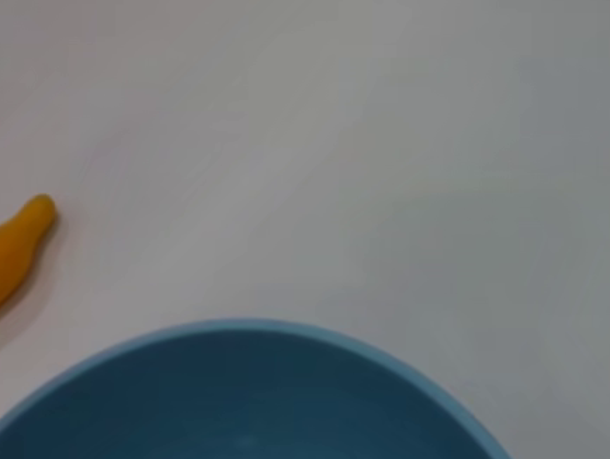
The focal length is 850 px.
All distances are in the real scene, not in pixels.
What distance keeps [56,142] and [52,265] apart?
0.304 feet

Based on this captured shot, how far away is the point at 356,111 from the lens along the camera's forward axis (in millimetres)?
448

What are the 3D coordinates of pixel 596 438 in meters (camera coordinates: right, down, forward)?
(0.103, 0.074, 0.298)

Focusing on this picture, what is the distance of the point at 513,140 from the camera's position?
412mm

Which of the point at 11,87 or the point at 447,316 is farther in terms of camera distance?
the point at 11,87

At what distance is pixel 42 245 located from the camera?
16.35 inches

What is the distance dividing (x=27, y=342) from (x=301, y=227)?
0.421ft

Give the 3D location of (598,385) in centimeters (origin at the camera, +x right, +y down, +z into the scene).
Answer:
(10.8, 5.8, 31.2)

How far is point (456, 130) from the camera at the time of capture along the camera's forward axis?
424 millimetres

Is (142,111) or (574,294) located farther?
(142,111)

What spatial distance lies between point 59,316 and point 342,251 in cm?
12.7

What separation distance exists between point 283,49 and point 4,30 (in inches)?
7.62

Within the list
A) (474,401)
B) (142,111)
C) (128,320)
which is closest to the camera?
(474,401)

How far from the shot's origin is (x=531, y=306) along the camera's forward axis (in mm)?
342

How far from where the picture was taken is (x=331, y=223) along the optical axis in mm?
393

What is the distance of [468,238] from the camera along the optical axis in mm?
372

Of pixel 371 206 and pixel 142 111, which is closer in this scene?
pixel 371 206

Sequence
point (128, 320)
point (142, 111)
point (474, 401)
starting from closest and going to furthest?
1. point (474, 401)
2. point (128, 320)
3. point (142, 111)

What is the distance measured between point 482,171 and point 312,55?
140 mm

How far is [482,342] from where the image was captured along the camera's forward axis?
1.094 feet

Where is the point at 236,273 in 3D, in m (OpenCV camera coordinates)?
(-0.030, 0.020, 0.381)

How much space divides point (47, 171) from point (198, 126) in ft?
0.268

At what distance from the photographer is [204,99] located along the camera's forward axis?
47.7cm
